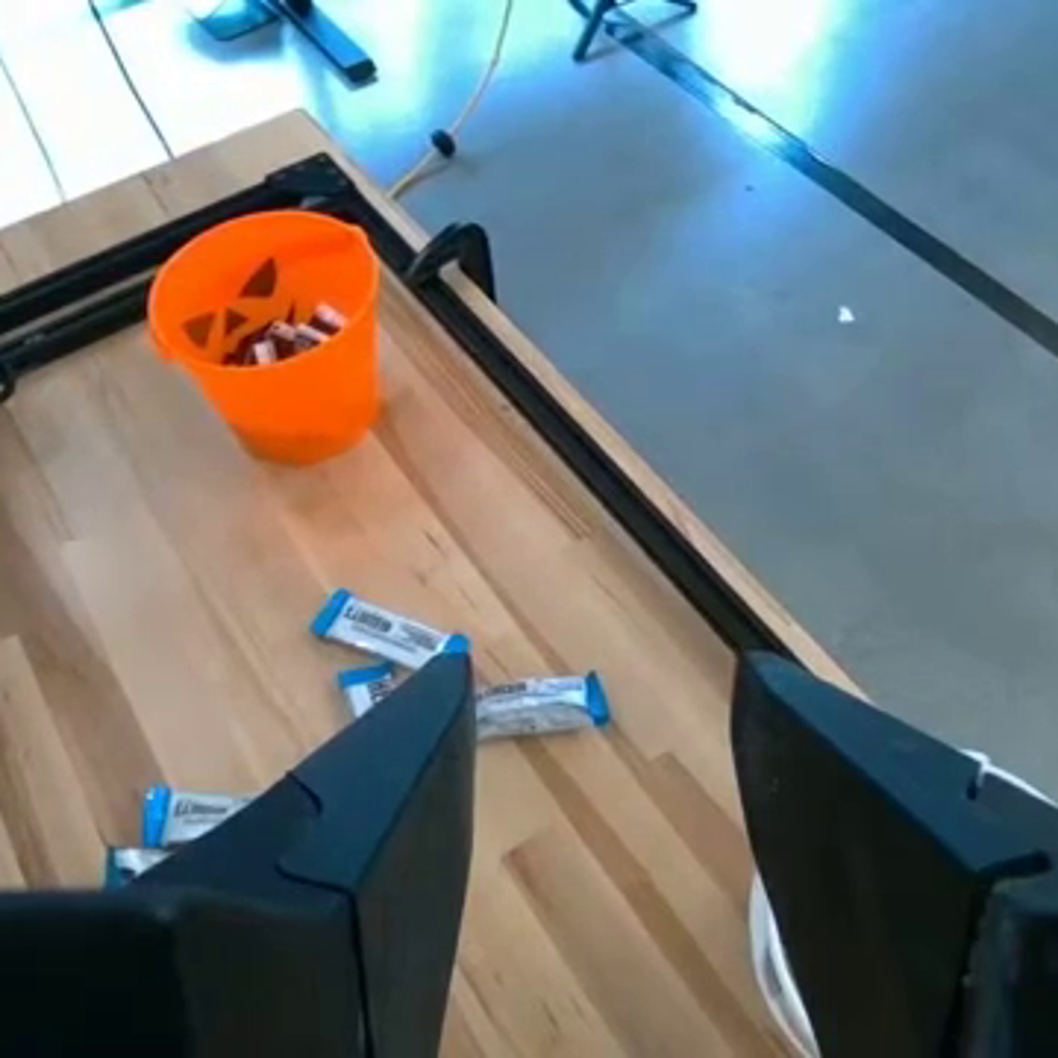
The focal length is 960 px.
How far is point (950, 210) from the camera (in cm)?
209.7
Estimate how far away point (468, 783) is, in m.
0.096
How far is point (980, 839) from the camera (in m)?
0.064
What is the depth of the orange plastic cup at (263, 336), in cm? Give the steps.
Real size ≈ 16.8 cm
Edge pixels: (263, 213), (263, 456)
Apparent size = 456 - 213 = 243 px
Depth = focal length * real size / apparent size = 960 * 16.8 / 243 = 66.4 cm
